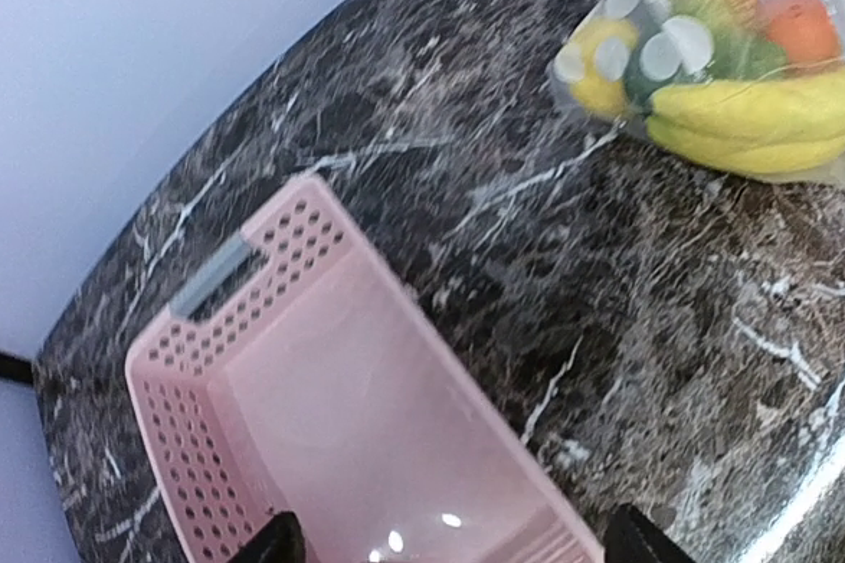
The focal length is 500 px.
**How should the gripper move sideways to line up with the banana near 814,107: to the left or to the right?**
right

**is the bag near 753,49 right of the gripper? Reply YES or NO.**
YES

